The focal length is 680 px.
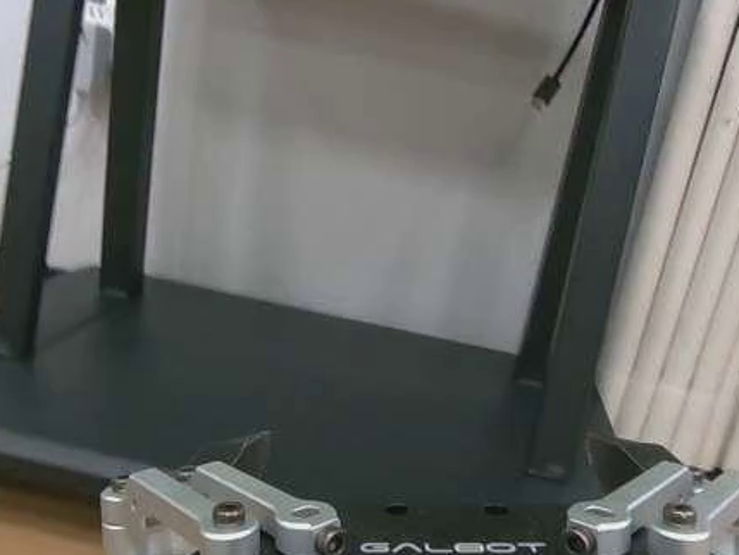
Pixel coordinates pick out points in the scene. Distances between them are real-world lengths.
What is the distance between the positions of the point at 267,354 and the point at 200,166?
1.009 ft

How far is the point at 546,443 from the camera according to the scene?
23.61 inches

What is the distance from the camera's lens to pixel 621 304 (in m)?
0.779

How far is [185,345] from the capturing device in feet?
2.451

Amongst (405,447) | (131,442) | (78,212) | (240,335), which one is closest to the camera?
(131,442)

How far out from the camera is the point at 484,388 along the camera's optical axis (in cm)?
76.8

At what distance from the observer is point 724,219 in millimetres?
709

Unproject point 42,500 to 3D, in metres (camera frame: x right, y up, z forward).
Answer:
(-0.287, -0.197, 0.595)

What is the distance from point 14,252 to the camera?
64.2 centimetres

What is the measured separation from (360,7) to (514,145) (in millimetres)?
258

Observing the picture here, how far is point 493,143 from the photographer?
2.843 feet

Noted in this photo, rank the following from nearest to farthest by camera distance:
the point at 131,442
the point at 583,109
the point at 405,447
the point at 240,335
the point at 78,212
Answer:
the point at 131,442 → the point at 405,447 → the point at 583,109 → the point at 240,335 → the point at 78,212

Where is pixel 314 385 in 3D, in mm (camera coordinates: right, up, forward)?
(-58, -114, 712)

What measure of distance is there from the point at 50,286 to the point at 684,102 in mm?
760

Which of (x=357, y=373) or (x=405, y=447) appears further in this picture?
(x=357, y=373)

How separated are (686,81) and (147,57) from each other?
593 millimetres

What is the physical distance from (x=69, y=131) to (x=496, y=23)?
1.904ft

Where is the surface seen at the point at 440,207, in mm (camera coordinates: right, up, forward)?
(94, 92, 897)

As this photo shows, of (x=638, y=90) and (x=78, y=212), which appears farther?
(x=78, y=212)

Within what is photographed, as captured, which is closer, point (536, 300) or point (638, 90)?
point (638, 90)

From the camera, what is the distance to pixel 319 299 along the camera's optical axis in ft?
3.124

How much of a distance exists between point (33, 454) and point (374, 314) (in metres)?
0.505

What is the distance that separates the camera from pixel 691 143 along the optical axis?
0.709m
